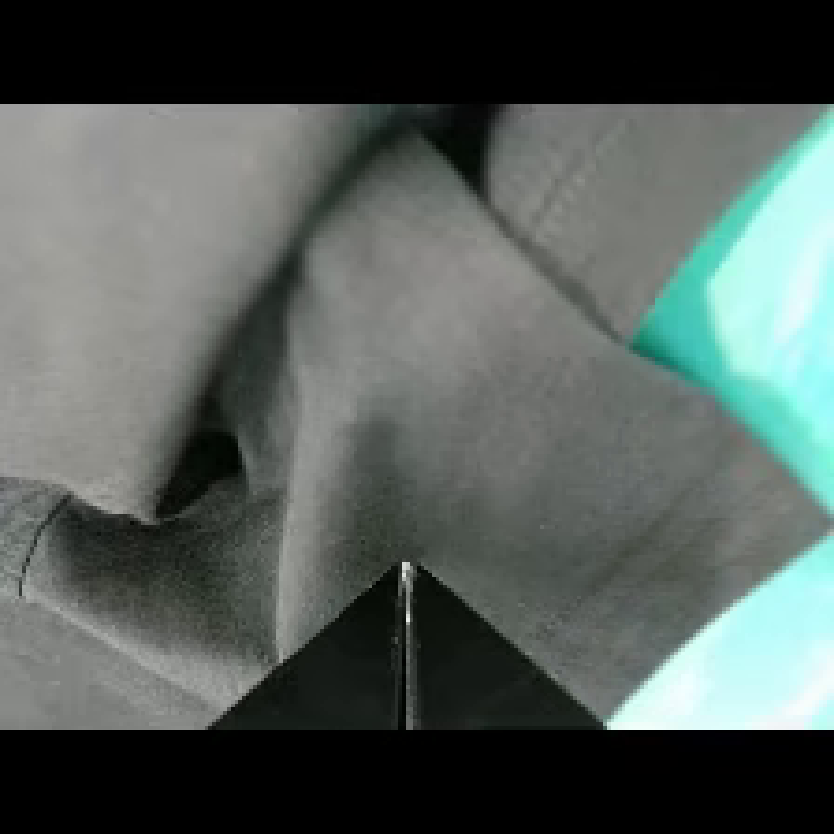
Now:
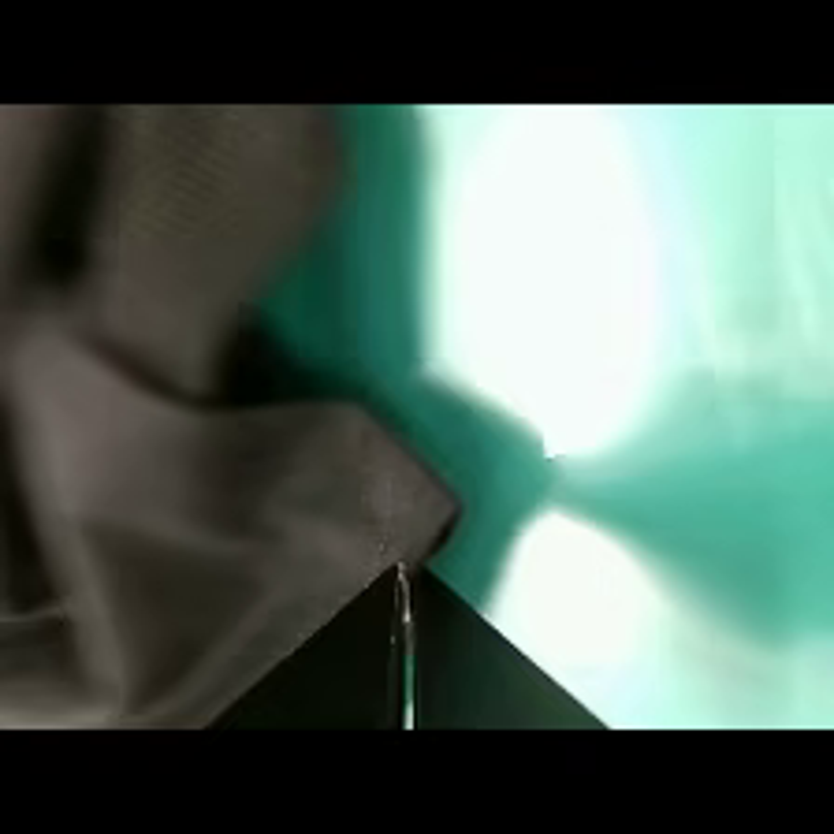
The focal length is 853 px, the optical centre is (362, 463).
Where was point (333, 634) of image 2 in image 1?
on the gripper
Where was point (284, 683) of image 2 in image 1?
on the gripper
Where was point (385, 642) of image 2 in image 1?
on the gripper
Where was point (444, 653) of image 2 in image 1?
on the gripper
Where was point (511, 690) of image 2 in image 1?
on the gripper
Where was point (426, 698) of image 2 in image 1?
on the gripper
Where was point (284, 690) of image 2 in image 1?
on the gripper
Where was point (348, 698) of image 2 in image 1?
on the gripper
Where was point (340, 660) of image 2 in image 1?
on the gripper
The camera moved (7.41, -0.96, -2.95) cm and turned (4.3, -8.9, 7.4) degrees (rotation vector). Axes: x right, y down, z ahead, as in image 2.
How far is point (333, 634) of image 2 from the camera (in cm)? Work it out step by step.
In image 1: it moves with the camera, so can't triangulate
Estimated depth ≈ 13.1 cm
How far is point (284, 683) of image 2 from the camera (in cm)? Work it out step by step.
In image 1: it moves with the camera, so can't triangulate
Estimated depth ≈ 11.5 cm
